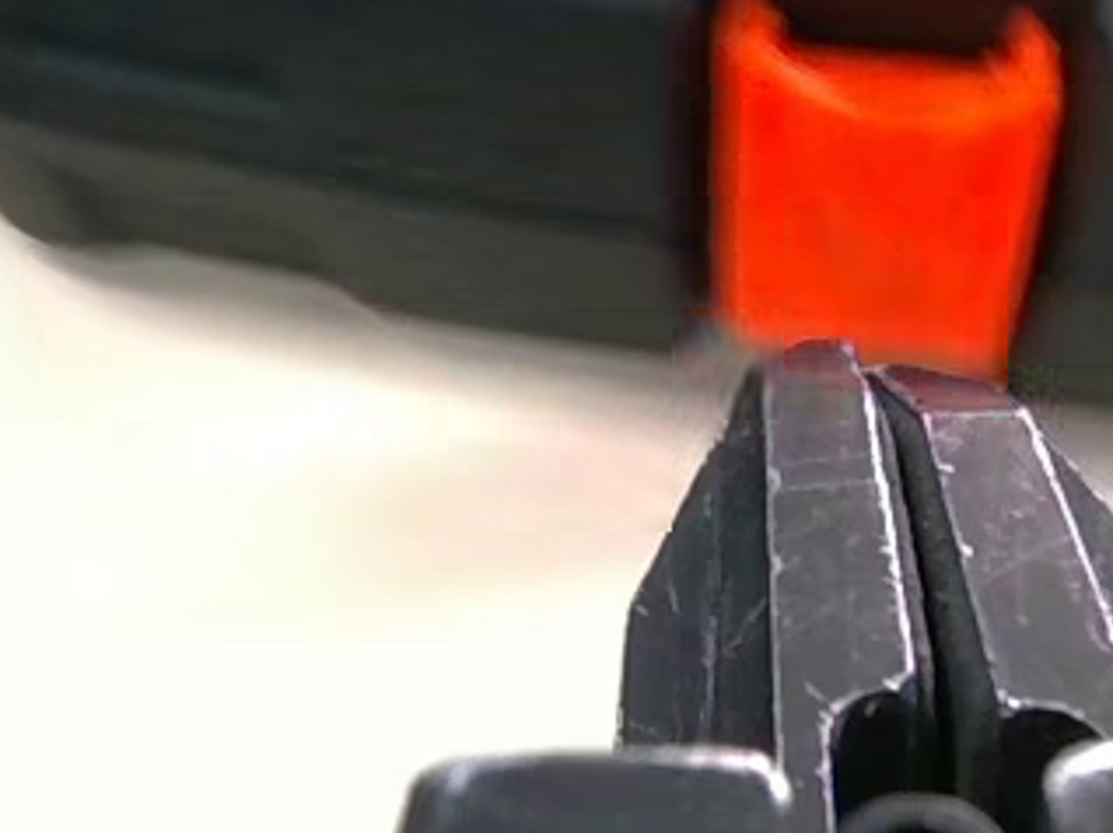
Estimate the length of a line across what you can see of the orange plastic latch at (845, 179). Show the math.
Real size ~ 3.0 cm
Edge pixels: (712, 168), (1043, 197)
Apparent size = sqrt((1043 - 712)**2 + (197 - 168)**2) = 332 px
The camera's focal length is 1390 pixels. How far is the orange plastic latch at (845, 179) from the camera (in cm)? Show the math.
Distance = focal length * real size / apparent size = 1390 * 3.0 / 332 = 12.6 cm
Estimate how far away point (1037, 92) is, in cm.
11.4
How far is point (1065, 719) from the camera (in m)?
0.062
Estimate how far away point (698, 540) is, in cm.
7.5
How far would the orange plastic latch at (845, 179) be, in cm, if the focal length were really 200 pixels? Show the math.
Distance = focal length * real size / apparent size = 200 * 3.0 / 332 = 1.8 cm
